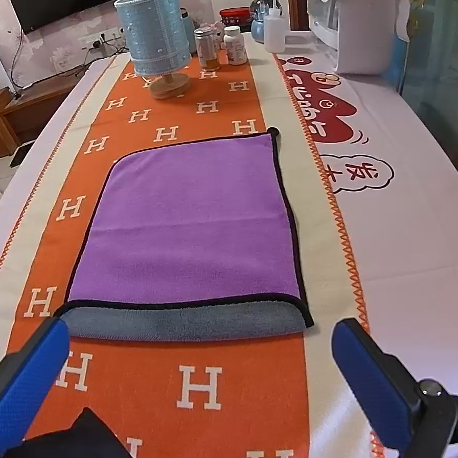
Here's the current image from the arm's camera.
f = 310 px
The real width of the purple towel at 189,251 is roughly 12 inches.
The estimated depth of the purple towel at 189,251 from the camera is 15 inches.
